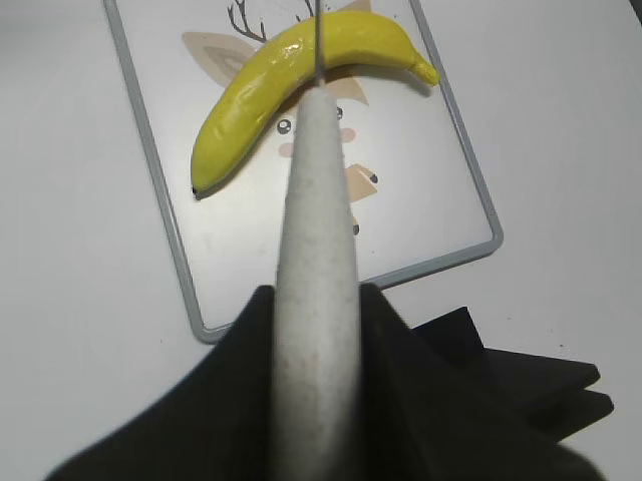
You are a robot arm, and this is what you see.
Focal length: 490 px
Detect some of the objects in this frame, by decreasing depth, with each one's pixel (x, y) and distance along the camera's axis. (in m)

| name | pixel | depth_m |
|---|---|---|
| white tray | [422, 204] | 0.346 |
| yellow banana | [284, 63] | 0.313 |

